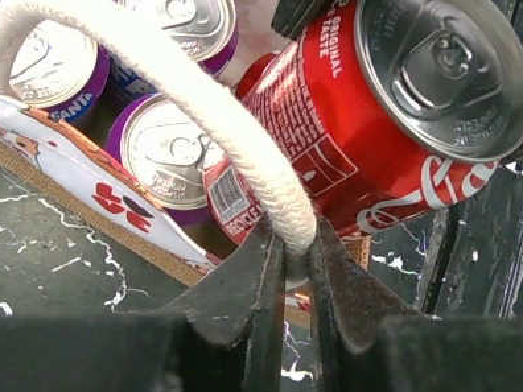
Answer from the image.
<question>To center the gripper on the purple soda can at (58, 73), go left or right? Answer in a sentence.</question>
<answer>Relative to the gripper, the purple soda can at (58, 73) is on the left.</answer>
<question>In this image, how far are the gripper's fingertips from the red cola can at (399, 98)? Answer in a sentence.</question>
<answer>The red cola can at (399, 98) sits 0.052 metres from the gripper's fingertips.</answer>
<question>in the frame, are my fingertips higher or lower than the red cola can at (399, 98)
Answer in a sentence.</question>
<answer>The fingertips are lower in the frame.</answer>
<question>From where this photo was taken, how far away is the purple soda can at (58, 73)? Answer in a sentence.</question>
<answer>From the viewpoint of this photo, the purple soda can at (58, 73) is 0.213 metres away.</answer>
